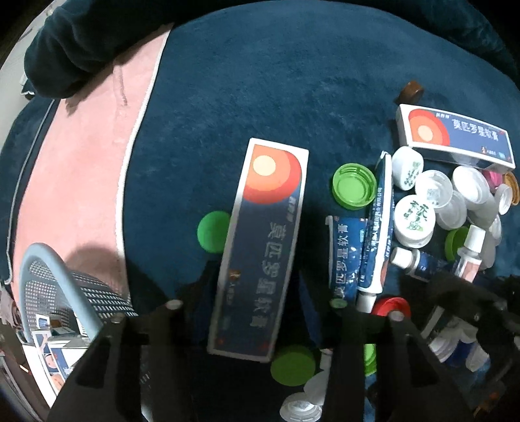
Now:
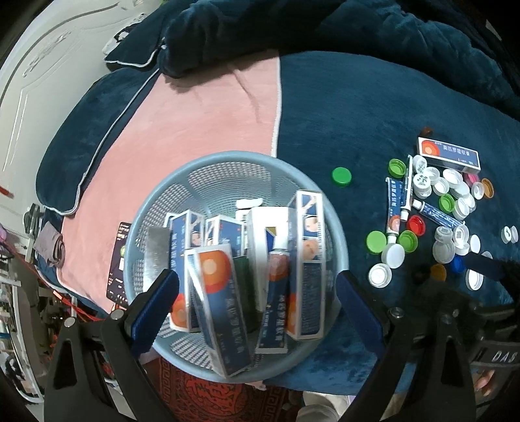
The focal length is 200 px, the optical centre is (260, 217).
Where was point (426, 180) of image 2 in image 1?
[426, 214]
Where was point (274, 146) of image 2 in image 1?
[121, 185]
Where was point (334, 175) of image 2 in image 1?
[201, 233]
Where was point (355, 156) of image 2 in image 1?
hidden
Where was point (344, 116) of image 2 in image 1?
[241, 87]
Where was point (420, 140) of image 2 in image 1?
[404, 110]
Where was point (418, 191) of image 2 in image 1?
[407, 243]
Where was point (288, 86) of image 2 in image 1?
[166, 66]
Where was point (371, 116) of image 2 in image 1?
[296, 76]
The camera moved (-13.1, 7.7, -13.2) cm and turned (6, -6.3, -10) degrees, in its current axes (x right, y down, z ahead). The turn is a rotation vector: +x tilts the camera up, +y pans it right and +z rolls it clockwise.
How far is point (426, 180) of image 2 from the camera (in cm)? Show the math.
Match in image 1: (426, 214)
Lens distortion: too large to triangulate
Estimated depth ≈ 20.8 cm
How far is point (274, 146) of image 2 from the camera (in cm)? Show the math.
Match in image 1: (121, 185)
Lens distortion: too large to triangulate
Estimated depth ≈ 30.7 cm
